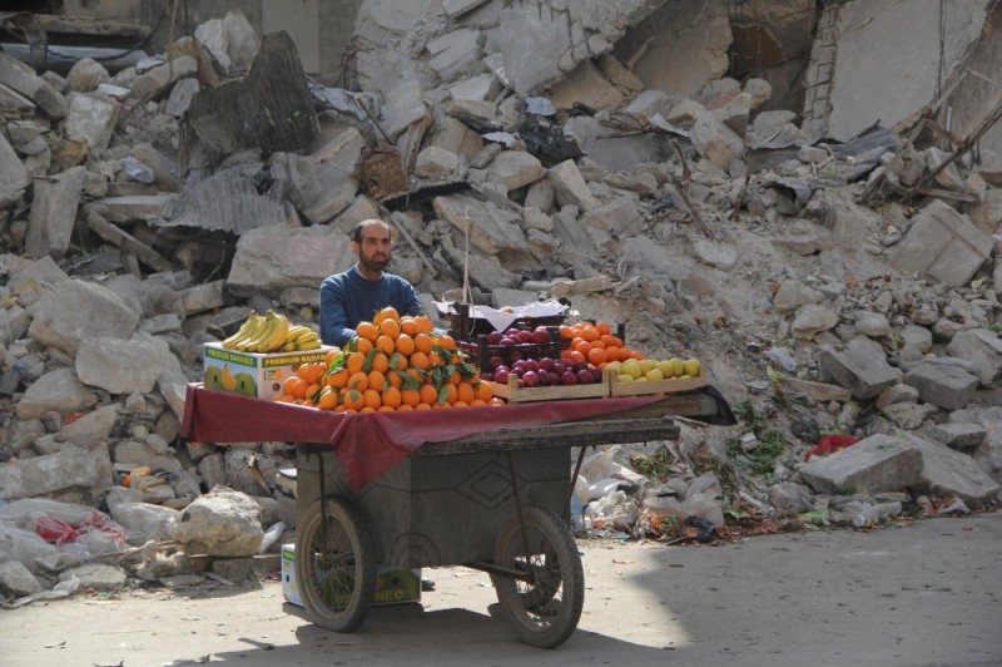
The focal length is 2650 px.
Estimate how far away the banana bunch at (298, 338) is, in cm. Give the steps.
Edge pixels: (281, 348), (321, 345)
Real span ~ 18.0 cm
Span in pixels = sqrt((321 - 281)**2 + (348 - 345)**2) = 40 px
Depth = focal length * real span / span in pixels = 2650 * 18.0 / 40 = 1192.5 cm
